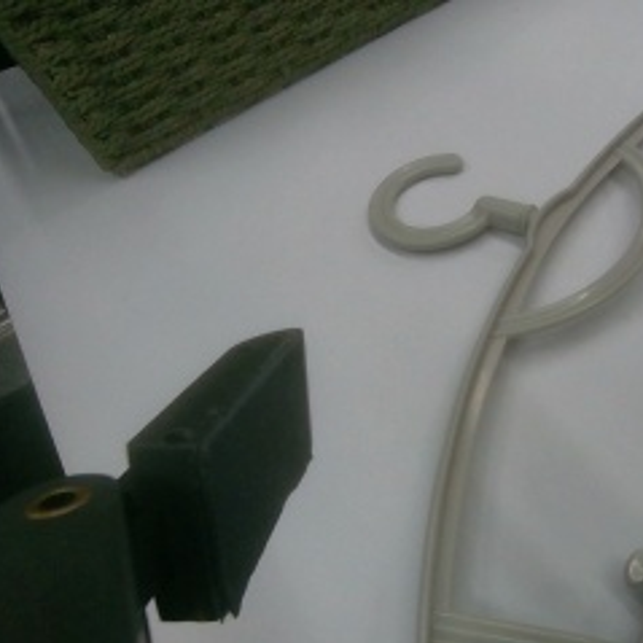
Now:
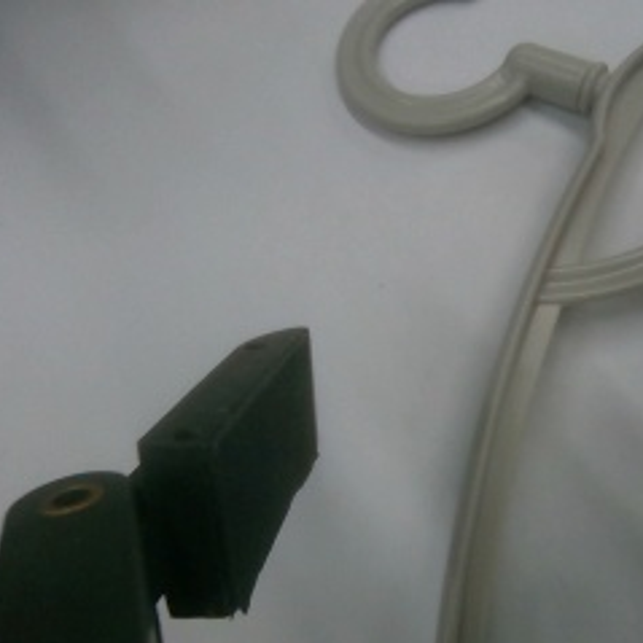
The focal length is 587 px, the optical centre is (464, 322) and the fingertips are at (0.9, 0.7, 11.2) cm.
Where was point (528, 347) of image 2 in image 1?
[484, 367]
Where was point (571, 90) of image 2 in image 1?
[515, 221]
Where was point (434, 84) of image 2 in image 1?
[429, 220]
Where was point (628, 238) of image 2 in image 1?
[552, 301]
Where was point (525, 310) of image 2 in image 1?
[484, 341]
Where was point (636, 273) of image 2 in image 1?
[557, 314]
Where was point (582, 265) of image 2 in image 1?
[521, 313]
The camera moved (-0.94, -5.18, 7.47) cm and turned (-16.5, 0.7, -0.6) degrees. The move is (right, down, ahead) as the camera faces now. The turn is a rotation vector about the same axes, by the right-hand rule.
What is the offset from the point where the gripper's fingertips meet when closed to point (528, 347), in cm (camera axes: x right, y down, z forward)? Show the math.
Same point in image 1: (484, 367)
Lens distortion: small
With the camera's turn undone = (484, 367) rotated by (16.5, -0.7, 0.6) degrees = (478, 196)
Disparity in y = 196 - 347 = -151 px
Pixels from centre = 196 - 322 = -126 px
Depth = (focal length * move down - pixels from centre * move ahead) / disparity = (587 * (-5.18) - (-126) * 7.47) / (-151) = (-3040.66 - (-941.22)) / (-151) = -2099.44 / (-151) = 13.9 cm
Right of the camera = (x - centre x) * depth / focal length = (528 - 464) * 13.9 / 587 = 1.5 cm
Down from the camera = (y - centre y) * depth / focal length = (347 - 322) * 13.9 / 587 = 0.6 cm
Offset = (right, down, depth) - fingertips = (1.5, 0.6, 13.9) - (0.9, 0.7, 11.2) = (0.6, -0.1, 2.7) cm
Between the fingers? no
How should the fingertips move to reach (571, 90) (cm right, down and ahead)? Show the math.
Same point in image 1: (515, 221)
Lens distortion: small
With the camera's turn undone = (515, 221) rotated by (16.5, -0.7, 0.6) degrees = (515, 33)
Disparity in y = 33 - 90 = -57 px
Pixels from centre = 33 - 322 = -289 px
Depth = (focal length * move down - pixels from centre * move ahead) / disparity = (587 * (-5.18) - (-289) * 7.47) / (-57) = (-3040.66 - (-2158.83)) / (-57) = -881.83 / (-57) = 15.5 cm
Right of the camera = (x - centre x) * depth / focal length = (571 - 464) * 15.5 / 587 = 2.8 cm
Down from the camera = (y - centre y) * depth / focal length = (90 - 322) * 15.5 / 587 = -6.1 cm
Offset = (right, down, depth) - fingertips = (2.8, -6.1, 15.5) - (0.9, 0.7, 11.2) = (1.9, -6.8, 4.3) cm
Between the fingers? no
